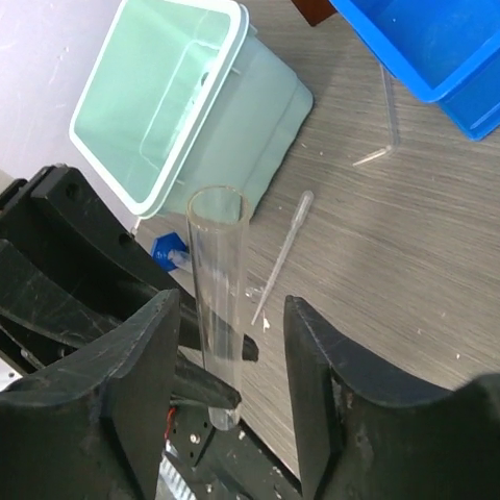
Measured against the teal bin at (x=206, y=91), the blue bin at (x=494, y=47) falls to the right in the image.
depth from camera, the pipette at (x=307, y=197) vs the blue bin at (x=494, y=47): farther
To place the pipette at the blue bin at (x=494, y=47), the robot would have to move it horizontally to the right in the image.
Sliding the pipette over to the blue bin at (x=494, y=47) would move it in the image in this vertical direction: up.
the on-screen vertical direction for getting the teal bin at (x=206, y=91) to the pipette is down
